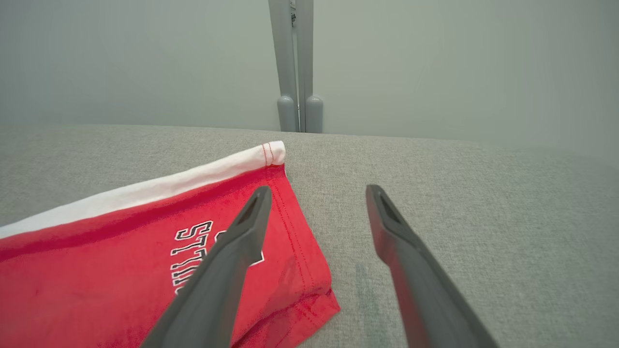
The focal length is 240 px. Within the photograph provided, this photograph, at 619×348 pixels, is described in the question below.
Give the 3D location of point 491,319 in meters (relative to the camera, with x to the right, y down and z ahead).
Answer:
(0.125, 0.100, 0.158)

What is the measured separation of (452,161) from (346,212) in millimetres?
143

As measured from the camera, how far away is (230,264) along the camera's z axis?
0.072 metres

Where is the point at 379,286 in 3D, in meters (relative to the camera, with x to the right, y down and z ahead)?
(0.051, 0.082, 0.171)

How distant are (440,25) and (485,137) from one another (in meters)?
0.323

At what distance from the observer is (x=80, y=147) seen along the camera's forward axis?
0.274 m

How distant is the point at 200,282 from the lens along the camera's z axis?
0.210ft

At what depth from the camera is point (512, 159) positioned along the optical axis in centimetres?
26.6

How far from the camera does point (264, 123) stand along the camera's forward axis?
0.620 metres

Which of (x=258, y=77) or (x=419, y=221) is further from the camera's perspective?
(x=258, y=77)

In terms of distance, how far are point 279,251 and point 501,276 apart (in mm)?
170

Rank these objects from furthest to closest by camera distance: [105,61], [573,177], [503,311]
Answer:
[105,61] → [573,177] → [503,311]

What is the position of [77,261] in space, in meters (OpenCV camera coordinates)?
(-0.167, 0.064, 0.165)

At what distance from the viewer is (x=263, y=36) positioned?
1.494 ft

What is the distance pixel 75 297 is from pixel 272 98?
0.492m

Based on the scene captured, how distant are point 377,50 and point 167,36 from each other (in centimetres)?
41.6

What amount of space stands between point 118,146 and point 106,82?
0.420 m

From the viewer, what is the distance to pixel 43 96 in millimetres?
591

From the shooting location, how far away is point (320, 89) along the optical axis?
536mm

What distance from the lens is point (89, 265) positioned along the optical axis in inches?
6.43

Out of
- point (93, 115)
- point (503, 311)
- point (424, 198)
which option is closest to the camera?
point (503, 311)

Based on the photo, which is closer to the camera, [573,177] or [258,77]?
[573,177]

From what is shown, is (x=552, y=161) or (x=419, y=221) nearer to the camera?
(x=419, y=221)
